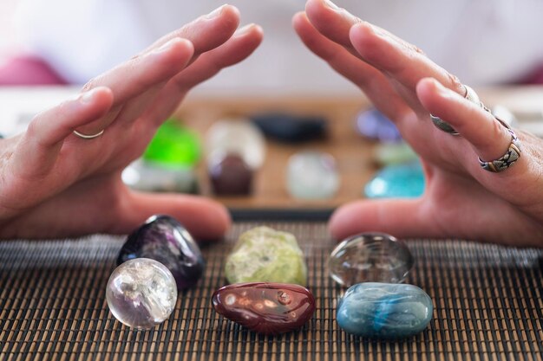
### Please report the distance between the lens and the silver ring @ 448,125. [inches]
17.0 inches.

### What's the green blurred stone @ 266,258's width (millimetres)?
33 millimetres.

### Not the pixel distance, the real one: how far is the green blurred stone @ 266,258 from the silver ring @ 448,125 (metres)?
0.096 metres.

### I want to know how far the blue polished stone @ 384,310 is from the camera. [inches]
16.2 inches.

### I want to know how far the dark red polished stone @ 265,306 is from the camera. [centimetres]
41.6 centimetres.

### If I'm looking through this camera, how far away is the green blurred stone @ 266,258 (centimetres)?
45.4 centimetres.

